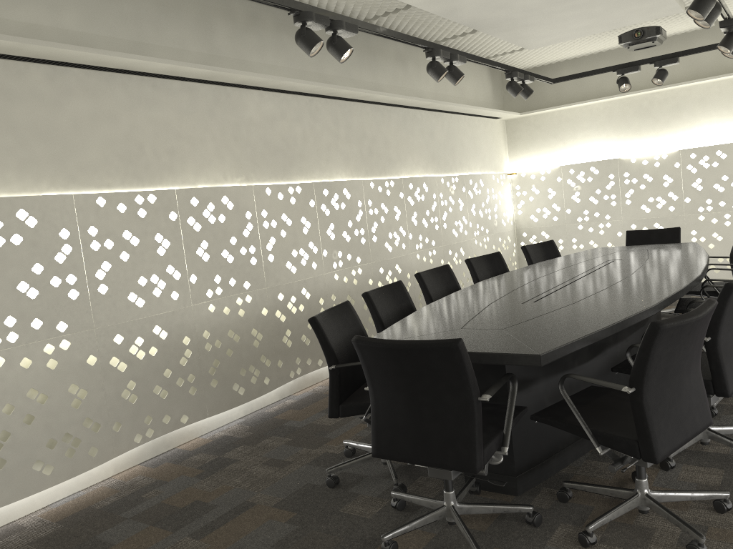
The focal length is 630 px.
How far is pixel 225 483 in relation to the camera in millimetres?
2935

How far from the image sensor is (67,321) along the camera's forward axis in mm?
2973

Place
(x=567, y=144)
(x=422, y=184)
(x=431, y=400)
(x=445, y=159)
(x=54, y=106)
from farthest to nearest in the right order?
1. (x=567, y=144)
2. (x=445, y=159)
3. (x=422, y=184)
4. (x=54, y=106)
5. (x=431, y=400)

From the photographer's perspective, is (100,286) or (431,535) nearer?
(431,535)

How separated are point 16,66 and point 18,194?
0.58 meters

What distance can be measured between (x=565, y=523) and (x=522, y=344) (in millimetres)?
663

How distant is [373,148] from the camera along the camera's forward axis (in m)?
5.18

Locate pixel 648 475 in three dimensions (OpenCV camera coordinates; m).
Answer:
(1.13, 0.80, 2.54)

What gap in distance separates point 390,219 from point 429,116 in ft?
4.30

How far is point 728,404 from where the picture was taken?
3.19 m

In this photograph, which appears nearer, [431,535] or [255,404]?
[431,535]

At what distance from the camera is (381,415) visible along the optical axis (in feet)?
7.26

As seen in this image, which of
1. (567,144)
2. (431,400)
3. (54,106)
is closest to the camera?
(431,400)

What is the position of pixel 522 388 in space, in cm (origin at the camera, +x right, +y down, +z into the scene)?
(62, 45, 250)

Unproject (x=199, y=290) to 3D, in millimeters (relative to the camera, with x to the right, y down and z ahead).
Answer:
(-949, 91, 3606)

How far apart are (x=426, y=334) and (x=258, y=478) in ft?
3.62

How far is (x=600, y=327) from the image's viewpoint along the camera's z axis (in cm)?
233

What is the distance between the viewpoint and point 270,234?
4.08m

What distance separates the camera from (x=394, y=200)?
531 centimetres

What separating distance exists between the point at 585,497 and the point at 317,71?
3424 millimetres

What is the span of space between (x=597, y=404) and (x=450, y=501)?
0.63 m

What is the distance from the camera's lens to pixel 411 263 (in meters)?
5.48

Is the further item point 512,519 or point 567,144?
point 567,144
